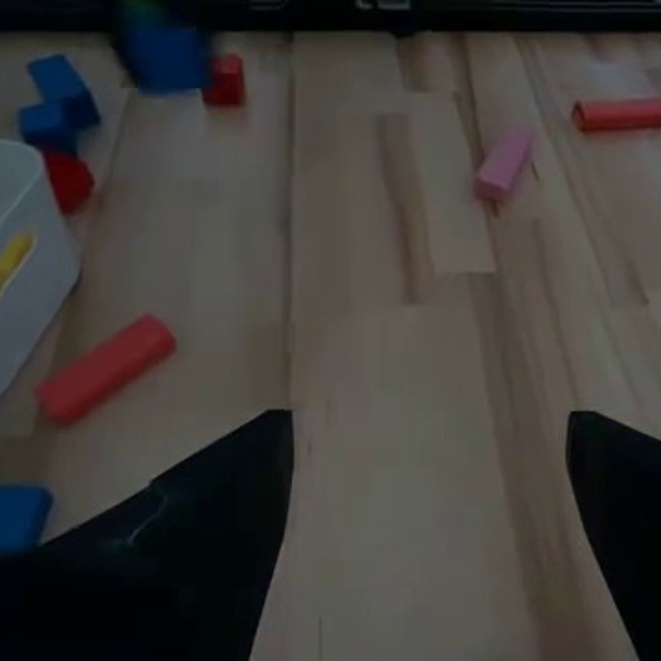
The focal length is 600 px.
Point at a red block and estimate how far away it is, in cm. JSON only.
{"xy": [138, 347], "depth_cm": 33.6}
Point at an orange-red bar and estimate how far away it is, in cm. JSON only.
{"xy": [636, 112], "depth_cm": 48.9}
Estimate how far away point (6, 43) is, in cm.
53.4
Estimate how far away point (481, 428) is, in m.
0.331
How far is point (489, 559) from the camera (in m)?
0.290
